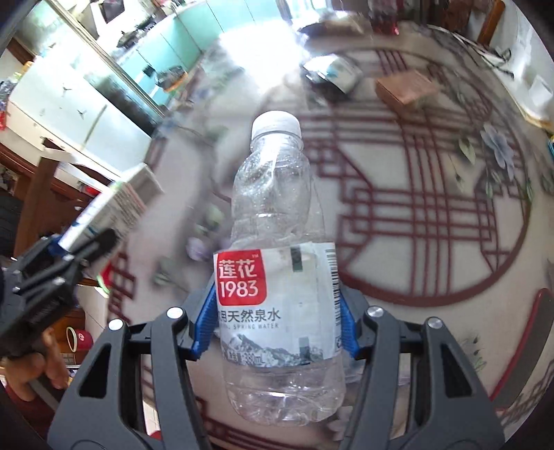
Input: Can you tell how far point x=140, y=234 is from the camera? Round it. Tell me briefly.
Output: In this image, the depth of point x=140, y=234 is roughly 11 in.
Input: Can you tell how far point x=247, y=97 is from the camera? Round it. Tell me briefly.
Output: In this image, the depth of point x=247, y=97 is roughly 12 in.
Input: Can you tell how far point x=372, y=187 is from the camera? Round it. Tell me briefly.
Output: In this image, the depth of point x=372, y=187 is roughly 8 in.
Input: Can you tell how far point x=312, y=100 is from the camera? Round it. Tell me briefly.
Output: In this image, the depth of point x=312, y=100 is roughly 11 in.
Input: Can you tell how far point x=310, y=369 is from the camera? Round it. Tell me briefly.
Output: In this image, the depth of point x=310, y=369 is roughly 3 in.
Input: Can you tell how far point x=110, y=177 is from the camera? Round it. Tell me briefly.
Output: In this image, the depth of point x=110, y=177 is roughly 23 in.
